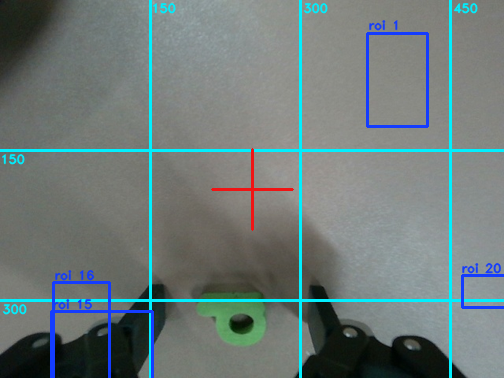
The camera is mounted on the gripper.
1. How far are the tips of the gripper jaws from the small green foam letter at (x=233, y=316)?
About 1.8 centimetres.
